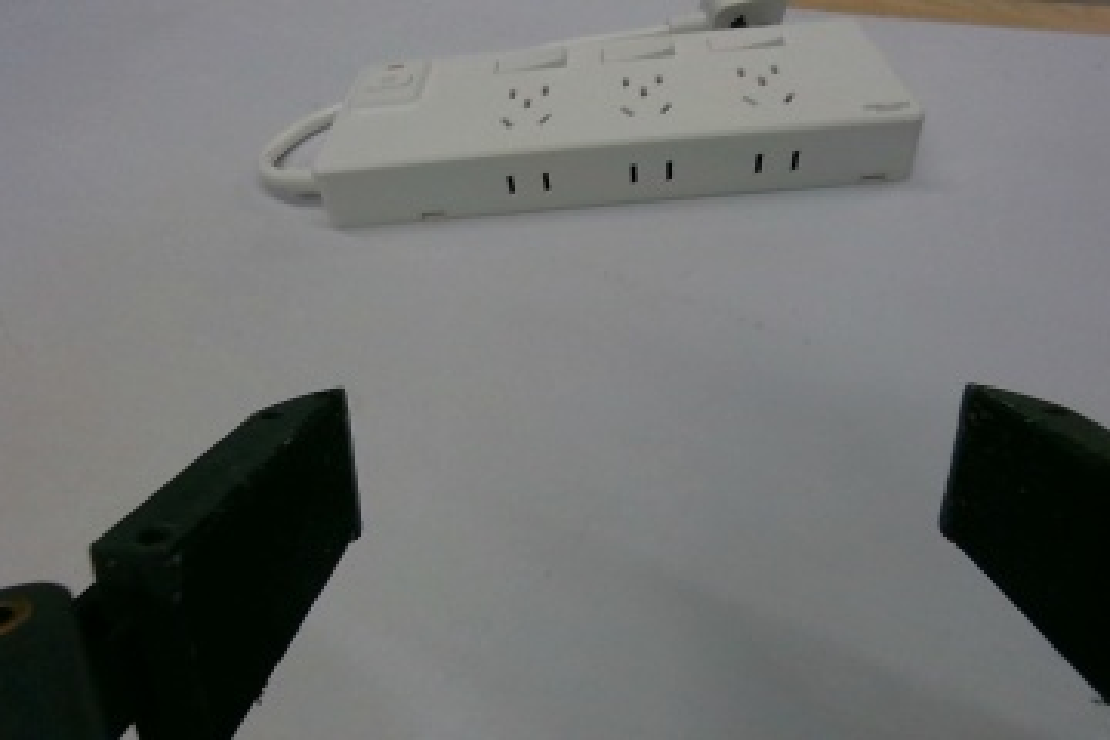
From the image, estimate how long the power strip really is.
I'd say 209 millimeters.

